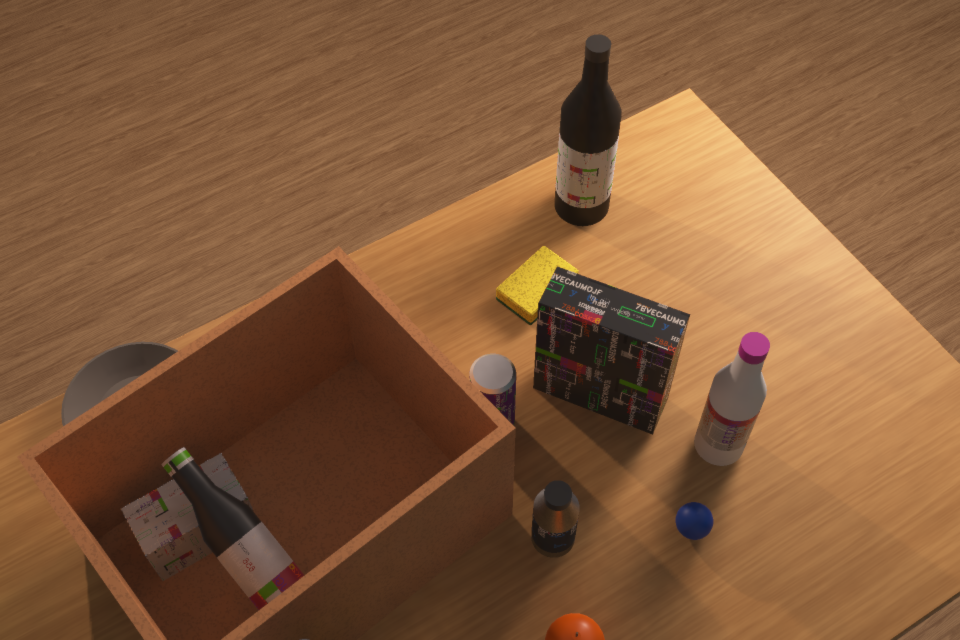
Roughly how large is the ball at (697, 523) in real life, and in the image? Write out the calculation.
Physical span ≈ 4.1 cm
Endpoints: (681, 507), (707, 533)
Span in pixels = √((707 − 681)² + (533 − 507)²) = 37 px
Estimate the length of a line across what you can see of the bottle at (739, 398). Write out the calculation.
Physical span ≈ 5.8 cm
Endpoints: (710, 389), (761, 406)
Span in pixels = √((761 − 710)² + (406 − 389)²) = 54 px
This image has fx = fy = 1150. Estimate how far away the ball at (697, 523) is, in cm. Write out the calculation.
Distance from the camera = focal length × physical span / span in pixels = 1150 × 4.1 / 37 = 127.4 cm
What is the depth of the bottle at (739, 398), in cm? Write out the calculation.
Distance from the camera = focal length × physical span / span in pixels = 1150 × 5.8 / 54 = 123.5 cm
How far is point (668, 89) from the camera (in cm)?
276.5
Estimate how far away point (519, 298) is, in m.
1.482
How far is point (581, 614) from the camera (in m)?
1.241
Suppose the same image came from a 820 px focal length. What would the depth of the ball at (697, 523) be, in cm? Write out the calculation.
Distance from the camera = focal length × physical span / span in pixels = 820 × 4.1 / 37 = 90.9 cm
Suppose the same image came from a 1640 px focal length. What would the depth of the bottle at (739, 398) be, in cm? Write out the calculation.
Distance from the camera = focal length × physical span / span in pixels = 1640 × 5.8 / 54 = 176.1 cm
